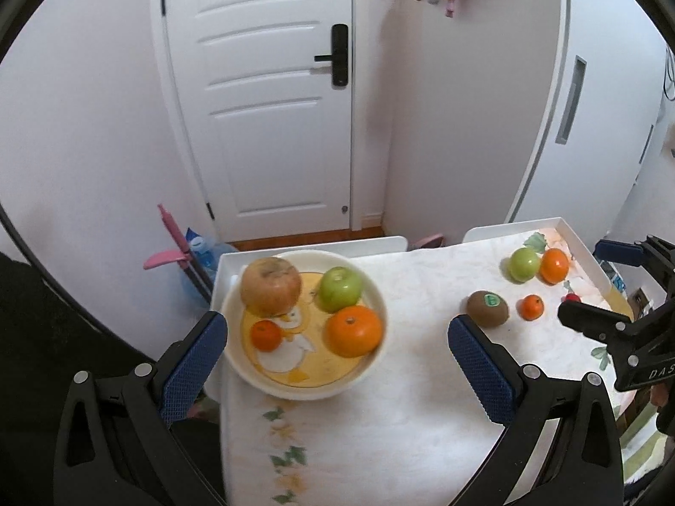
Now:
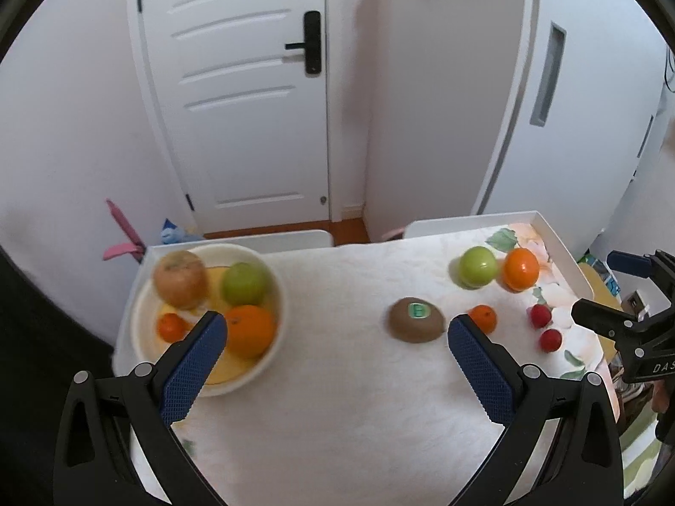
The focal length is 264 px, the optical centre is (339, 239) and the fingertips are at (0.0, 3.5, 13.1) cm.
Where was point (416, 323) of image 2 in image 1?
[491, 310]
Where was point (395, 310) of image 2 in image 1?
[472, 302]
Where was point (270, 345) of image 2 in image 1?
[381, 341]
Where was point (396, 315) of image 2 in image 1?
[473, 305]
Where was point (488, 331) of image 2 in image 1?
[535, 317]
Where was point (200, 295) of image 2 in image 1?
[296, 300]
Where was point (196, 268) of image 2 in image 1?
[294, 273]
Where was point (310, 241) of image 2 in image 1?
[386, 246]
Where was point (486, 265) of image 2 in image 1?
[531, 262]
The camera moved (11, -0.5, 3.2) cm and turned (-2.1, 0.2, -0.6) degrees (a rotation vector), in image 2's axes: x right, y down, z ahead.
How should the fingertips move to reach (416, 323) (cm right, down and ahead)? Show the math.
Same point in image 1: (491, 310)
Lens distortion: too large to triangulate
Depth ≈ 25.1 cm
Right of the camera ≈ 7.8 cm
Down from the camera ≈ 8.6 cm
From the fingertips = (right, down, depth) - fingertips = (7.8, 8.6, 25.1) - (0.0, 3.5, 13.1) = (7.8, 5.1, 12.0) cm
Between the fingers? no
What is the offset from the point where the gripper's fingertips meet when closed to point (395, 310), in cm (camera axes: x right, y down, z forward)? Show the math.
Same point in image 1: (472, 302)
Lens distortion: too large to triangulate
Depth ≈ 26.6 cm
Right of the camera ≈ 5.9 cm
Down from the camera ≈ 7.5 cm
From the fingertips = (right, down, depth) - fingertips = (5.9, 7.5, 26.6) - (0.0, 3.5, 13.1) = (5.9, 4.0, 13.5) cm
Between the fingers? no
